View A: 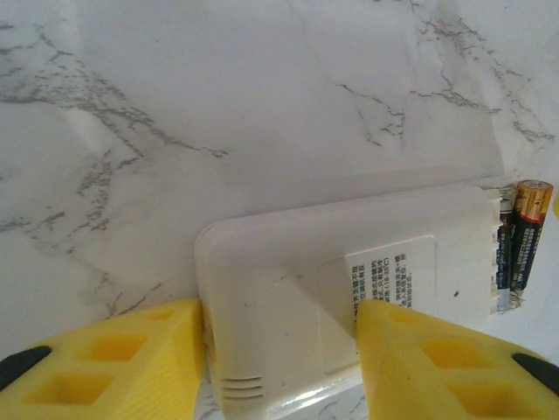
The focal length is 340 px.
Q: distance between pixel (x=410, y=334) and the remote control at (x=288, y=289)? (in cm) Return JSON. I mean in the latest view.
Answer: {"result_cm": 2.9}
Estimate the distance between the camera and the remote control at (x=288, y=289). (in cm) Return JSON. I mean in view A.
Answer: {"result_cm": 8.4}
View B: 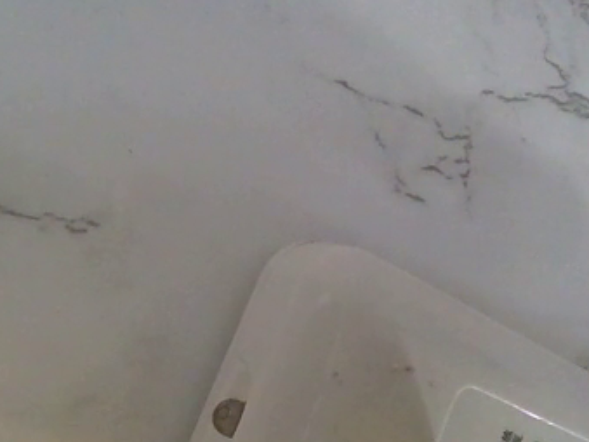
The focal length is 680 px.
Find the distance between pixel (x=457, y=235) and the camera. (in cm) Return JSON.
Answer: {"result_cm": 11.3}
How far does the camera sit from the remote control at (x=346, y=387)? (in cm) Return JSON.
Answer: {"result_cm": 8.6}
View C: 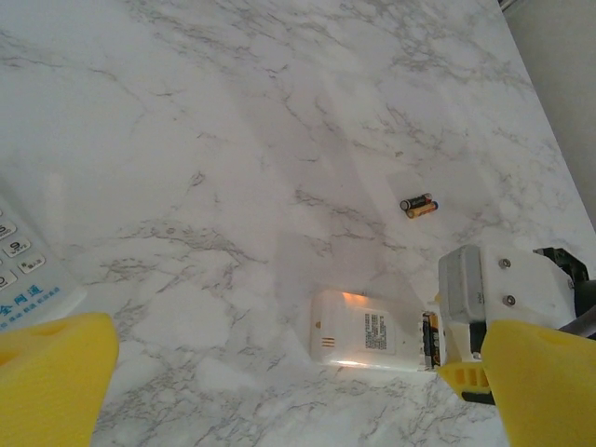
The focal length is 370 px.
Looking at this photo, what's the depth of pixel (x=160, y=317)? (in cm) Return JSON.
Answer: {"result_cm": 22.3}
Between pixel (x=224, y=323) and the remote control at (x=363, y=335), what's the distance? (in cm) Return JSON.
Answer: {"result_cm": 10.3}
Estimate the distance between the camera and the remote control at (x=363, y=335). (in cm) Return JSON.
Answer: {"result_cm": 27.1}
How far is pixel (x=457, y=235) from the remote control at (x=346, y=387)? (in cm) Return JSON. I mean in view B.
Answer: {"result_cm": 3.9}
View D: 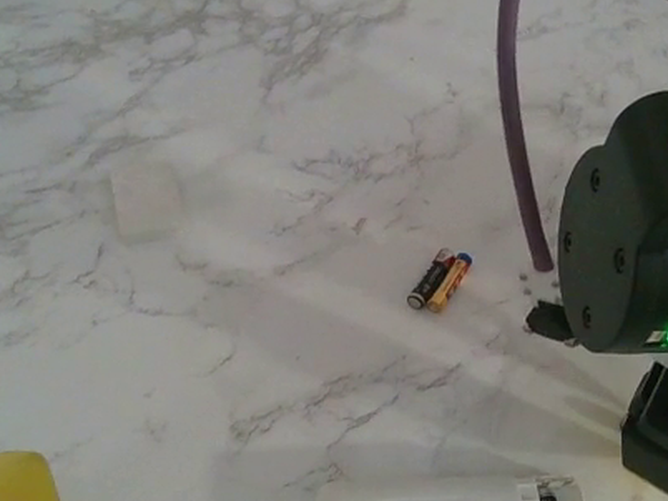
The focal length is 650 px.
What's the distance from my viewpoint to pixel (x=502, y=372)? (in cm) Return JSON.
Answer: {"result_cm": 34.5}
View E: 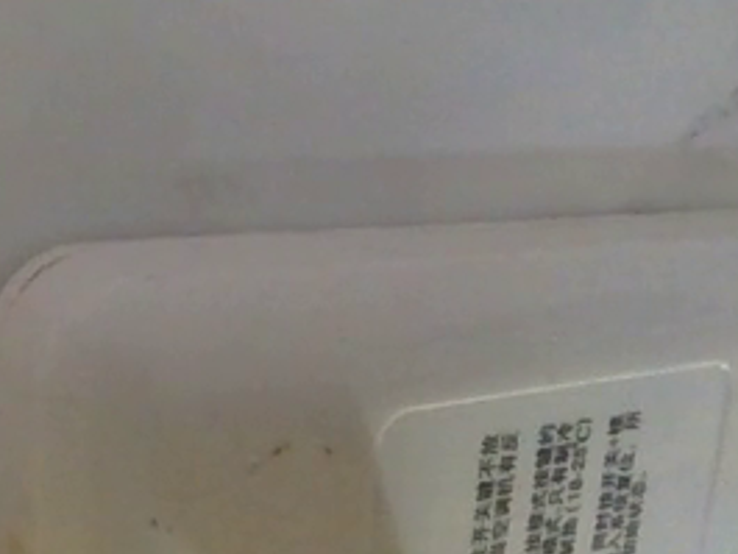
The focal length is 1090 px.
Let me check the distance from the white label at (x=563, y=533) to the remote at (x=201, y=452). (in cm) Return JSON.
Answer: {"result_cm": 3.7}
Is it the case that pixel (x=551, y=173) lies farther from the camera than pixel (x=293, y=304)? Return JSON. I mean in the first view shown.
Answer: {"result": true}
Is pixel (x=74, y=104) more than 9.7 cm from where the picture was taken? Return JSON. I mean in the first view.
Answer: {"result": false}
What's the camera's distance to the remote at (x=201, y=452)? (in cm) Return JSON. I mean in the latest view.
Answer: {"result_cm": 7.8}
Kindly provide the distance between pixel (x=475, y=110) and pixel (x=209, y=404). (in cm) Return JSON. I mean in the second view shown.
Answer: {"result_cm": 6.5}
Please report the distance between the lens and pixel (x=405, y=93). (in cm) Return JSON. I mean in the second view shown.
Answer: {"result_cm": 10.9}
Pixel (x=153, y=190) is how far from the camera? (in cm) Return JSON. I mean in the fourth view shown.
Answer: {"result_cm": 39.9}
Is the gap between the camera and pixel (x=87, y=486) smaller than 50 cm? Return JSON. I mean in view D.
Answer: {"result": true}
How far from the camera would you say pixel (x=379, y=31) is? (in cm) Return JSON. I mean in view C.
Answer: {"result_cm": 45.3}
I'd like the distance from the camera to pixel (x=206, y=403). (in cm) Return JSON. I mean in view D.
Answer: {"result_cm": 32.2}
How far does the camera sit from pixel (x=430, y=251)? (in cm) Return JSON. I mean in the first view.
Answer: {"result_cm": 10.1}
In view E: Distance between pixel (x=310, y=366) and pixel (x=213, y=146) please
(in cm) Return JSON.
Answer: {"result_cm": 2.2}
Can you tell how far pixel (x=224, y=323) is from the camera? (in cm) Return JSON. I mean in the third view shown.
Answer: {"result_cm": 24.1}
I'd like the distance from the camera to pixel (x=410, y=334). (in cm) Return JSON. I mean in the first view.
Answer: {"result_cm": 7.1}
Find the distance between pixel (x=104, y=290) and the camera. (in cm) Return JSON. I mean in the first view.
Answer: {"result_cm": 8.2}
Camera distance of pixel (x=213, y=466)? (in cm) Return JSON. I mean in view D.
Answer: {"result_cm": 30.3}
